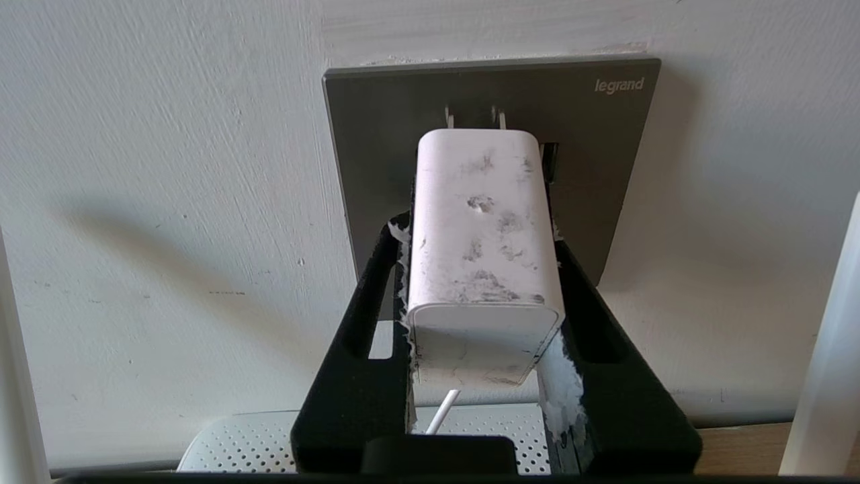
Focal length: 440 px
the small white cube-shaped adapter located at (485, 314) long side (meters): 0.062
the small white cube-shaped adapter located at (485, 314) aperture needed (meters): 0.030
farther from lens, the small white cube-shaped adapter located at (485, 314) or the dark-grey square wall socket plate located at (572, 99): dark-grey square wall socket plate
